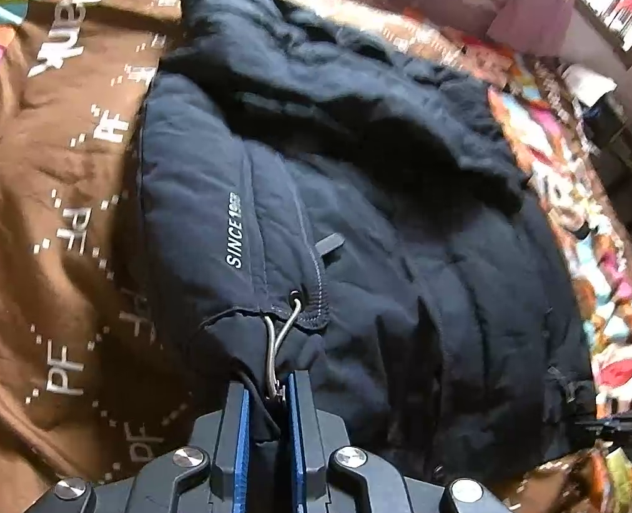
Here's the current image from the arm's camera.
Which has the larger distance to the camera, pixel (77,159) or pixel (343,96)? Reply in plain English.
That would be pixel (343,96).

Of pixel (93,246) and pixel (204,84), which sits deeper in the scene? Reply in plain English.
Pixel (204,84) is deeper.

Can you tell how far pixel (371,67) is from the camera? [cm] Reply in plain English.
Somewhere near 40.8 cm.

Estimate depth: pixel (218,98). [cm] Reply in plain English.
I'd say 30.1 cm.

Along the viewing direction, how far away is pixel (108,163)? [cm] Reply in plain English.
Looks like 25.0 cm.

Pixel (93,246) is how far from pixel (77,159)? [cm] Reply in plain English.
approx 8.0 cm

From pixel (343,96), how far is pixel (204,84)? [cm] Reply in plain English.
Just about 12.5 cm.

